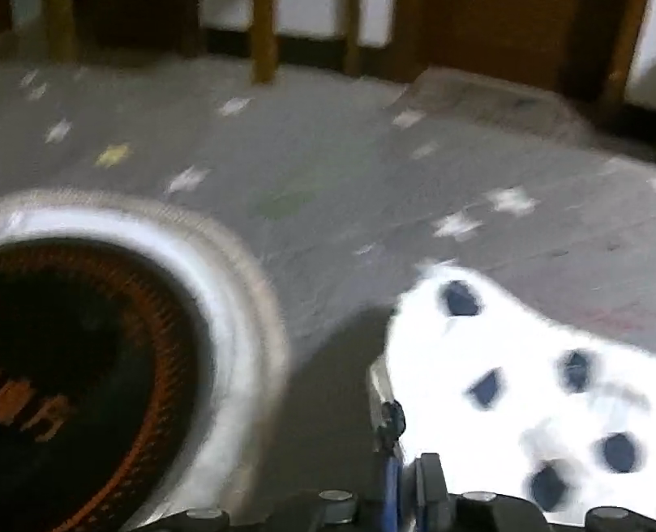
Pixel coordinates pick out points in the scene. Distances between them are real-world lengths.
Straight-line distance, point (540, 30) to point (435, 183): 77 inches.
The Euclidean distance from point (207, 251) to point (44, 432) measures 5 inches.
Looking through the camera, point (540, 30) is about 80 inches away.
Measured point to point, point (534, 21) and point (589, 214) are 77 inches apart.
Checking point (207, 251) against point (435, 183), the one with less depth is point (207, 251).
Between point (589, 214) and point (534, 21), the one closer to the camera is point (589, 214).
Point (44, 432) is at a depth of 9 inches.
The depth at point (323, 520) is 4 inches.
